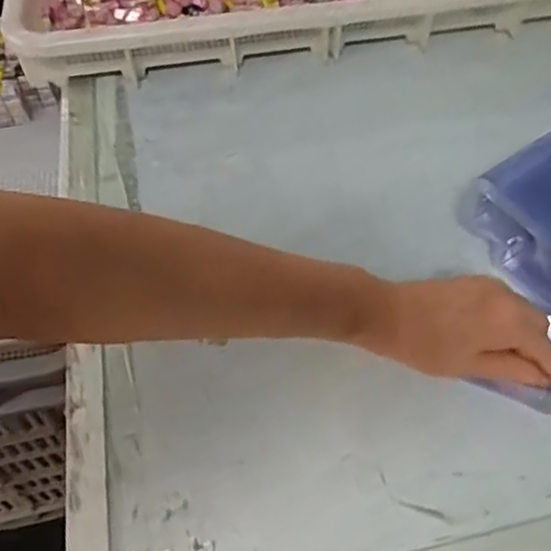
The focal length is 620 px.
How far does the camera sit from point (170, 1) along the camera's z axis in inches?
25.14

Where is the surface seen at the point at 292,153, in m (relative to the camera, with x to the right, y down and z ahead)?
(0.015, -0.109, 0.548)

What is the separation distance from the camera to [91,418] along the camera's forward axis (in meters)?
0.421

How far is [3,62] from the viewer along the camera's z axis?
0.752 meters

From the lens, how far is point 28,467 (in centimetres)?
92.7

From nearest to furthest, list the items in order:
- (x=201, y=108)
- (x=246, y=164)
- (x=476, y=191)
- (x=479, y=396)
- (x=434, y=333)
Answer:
(x=434, y=333) < (x=479, y=396) < (x=476, y=191) < (x=246, y=164) < (x=201, y=108)

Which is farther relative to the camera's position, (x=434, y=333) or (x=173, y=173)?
(x=173, y=173)

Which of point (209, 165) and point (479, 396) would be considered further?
point (209, 165)

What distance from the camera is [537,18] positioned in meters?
0.667

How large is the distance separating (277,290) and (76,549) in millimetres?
196

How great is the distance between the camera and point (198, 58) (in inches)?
25.45

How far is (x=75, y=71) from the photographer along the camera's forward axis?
637mm

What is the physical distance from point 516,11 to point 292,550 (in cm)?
57.1

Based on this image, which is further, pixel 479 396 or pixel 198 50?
pixel 198 50

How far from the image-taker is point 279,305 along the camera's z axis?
1.089ft

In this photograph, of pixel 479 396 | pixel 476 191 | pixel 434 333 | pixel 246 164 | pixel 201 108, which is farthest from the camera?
pixel 201 108

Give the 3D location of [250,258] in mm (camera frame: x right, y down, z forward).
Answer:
(-13, -9, 317)

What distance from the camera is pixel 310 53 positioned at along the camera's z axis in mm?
657

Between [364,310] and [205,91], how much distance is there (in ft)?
1.210

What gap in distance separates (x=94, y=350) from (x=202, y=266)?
0.599 feet

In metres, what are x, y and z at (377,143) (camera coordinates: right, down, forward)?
(0.091, -0.119, 0.553)

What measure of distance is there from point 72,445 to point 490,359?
268mm

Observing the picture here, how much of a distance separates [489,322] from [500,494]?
108 millimetres
